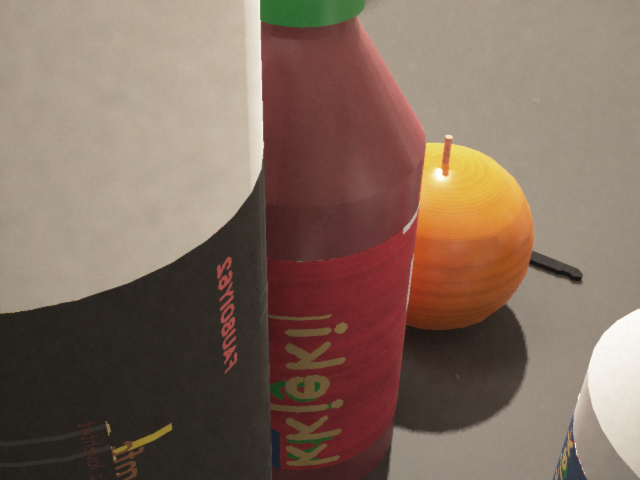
Prompt: Estimate the distance from the camera to the surface at column 141, row 284. Use millimeters. No need to be exact.
Response: 112 mm

Prompt: In terms of depth, which comes first from the camera: the surface at column 319, row 369 or the surface at column 20, row 58?
Response: The surface at column 20, row 58

Prompt: Could you estimate how far the surface at column 399, row 367 is from the camera (millimeters)? No need to be exact.
Response: 255 mm

